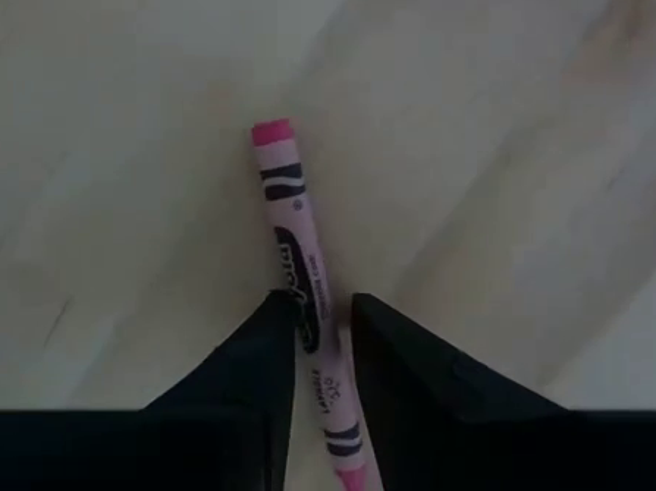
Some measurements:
If I'm looking through this camera, how far away is the wrapped shaft at (314, 307)? Reply in plain English. -> The depth is 99 millimetres.
sideways + vertical offset from gripper axis to the wrapped shaft at (314, 307)
Reply in plain English. -> The offset is 3 millimetres left and 6 millimetres up.
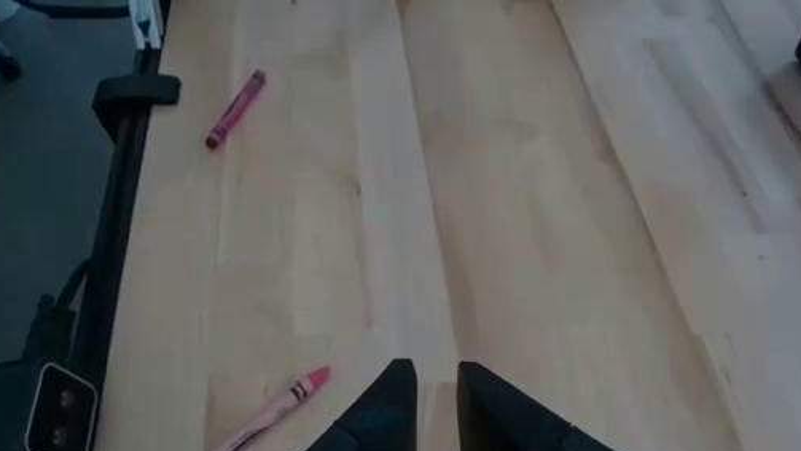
If I'm looking through this camera, how far away is the reddish crayon at (258, 426)? Reply in plain English. -> The depth is 270 millimetres.
sideways + vertical offset from gripper axis to the reddish crayon at (258, 426)
Reply in plain English. -> The offset is 79 millimetres left and 105 millimetres down.
